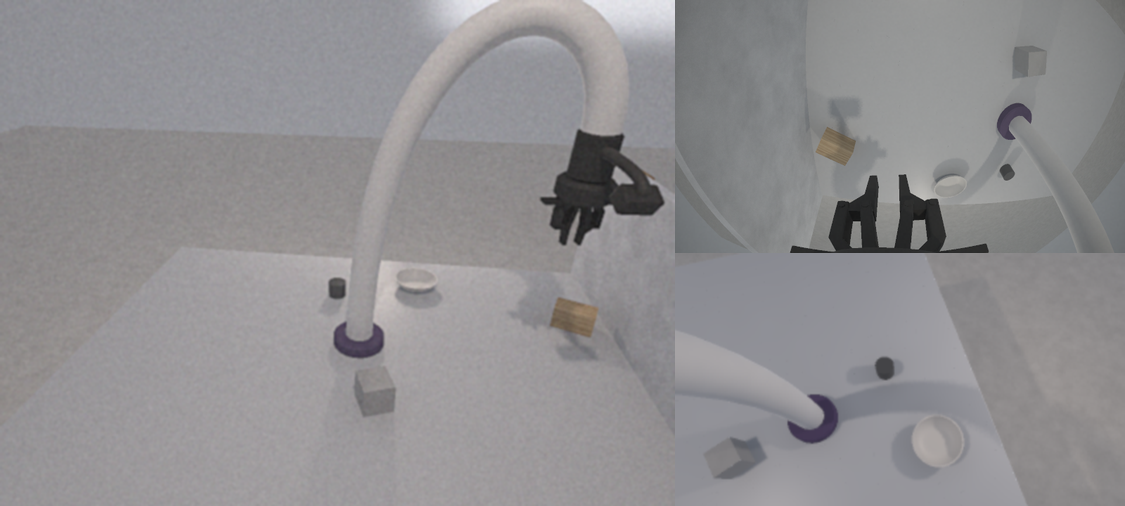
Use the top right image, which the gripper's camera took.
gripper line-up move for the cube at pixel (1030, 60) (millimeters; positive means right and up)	[+245, +65]
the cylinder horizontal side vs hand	right
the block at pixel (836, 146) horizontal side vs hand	left
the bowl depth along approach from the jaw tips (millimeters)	243
